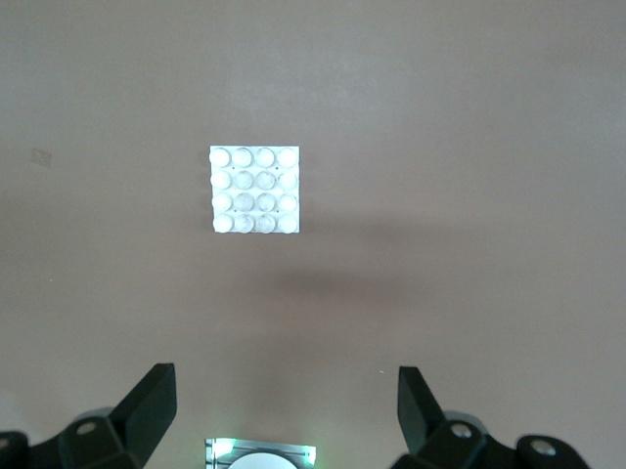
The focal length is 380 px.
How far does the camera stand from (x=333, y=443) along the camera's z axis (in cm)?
65.5

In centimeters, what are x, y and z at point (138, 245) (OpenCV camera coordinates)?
(-27.6, 1.5, 58.8)

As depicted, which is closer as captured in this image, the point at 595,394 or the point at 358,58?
the point at 358,58

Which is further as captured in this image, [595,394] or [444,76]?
[595,394]

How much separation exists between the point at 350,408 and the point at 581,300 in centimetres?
40.7

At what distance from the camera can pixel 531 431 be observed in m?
0.64

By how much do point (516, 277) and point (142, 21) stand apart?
66.0 centimetres

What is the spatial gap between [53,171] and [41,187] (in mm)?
32

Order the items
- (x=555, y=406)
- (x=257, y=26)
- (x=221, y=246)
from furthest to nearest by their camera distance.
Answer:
(x=555, y=406) > (x=221, y=246) > (x=257, y=26)

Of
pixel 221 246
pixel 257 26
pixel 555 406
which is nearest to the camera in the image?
pixel 257 26

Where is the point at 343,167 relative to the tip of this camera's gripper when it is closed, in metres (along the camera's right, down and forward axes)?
(0.052, -0.160, 0.389)

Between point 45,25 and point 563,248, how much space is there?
81.4cm

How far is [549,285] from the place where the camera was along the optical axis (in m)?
0.58

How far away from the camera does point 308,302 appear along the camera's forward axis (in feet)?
1.97

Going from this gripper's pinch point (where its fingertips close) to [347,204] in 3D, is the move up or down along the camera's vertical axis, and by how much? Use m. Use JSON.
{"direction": "up", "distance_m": 0.106}

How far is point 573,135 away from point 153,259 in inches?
25.56

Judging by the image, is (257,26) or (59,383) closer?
(257,26)

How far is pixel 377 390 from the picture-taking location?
629mm

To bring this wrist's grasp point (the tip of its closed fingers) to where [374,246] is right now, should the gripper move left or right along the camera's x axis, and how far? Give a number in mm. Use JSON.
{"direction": "right", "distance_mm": 100}

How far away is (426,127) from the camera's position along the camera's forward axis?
536 millimetres

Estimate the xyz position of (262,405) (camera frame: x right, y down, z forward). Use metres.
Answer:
(-0.090, 0.290, 0.643)

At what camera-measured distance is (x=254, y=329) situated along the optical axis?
2.009ft

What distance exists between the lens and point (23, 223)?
58.5 centimetres

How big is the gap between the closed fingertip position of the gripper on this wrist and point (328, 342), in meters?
0.46

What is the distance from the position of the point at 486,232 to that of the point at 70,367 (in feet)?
2.35

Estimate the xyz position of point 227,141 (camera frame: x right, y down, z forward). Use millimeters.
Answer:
(-128, -138, 551)

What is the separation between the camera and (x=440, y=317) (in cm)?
59.7
